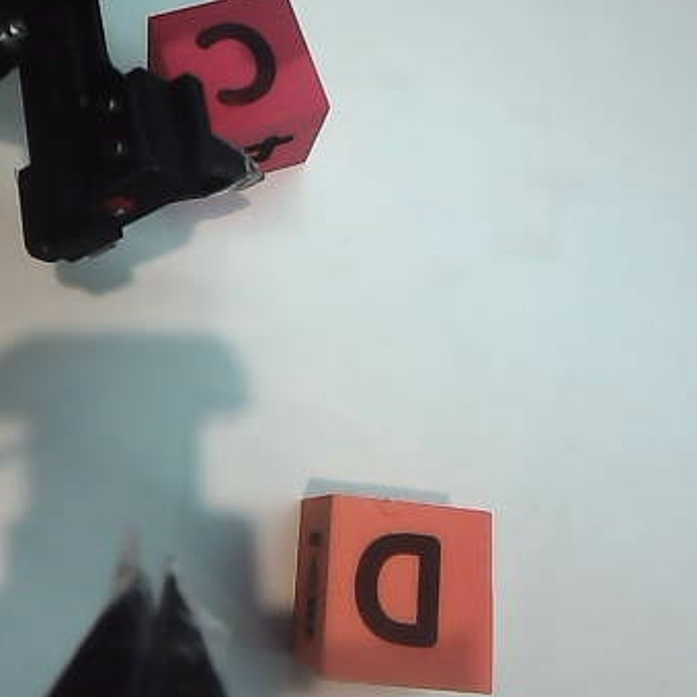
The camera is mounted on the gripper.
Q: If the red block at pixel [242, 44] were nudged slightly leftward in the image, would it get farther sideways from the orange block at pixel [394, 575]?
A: yes
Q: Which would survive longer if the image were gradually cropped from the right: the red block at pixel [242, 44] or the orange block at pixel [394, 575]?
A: the red block
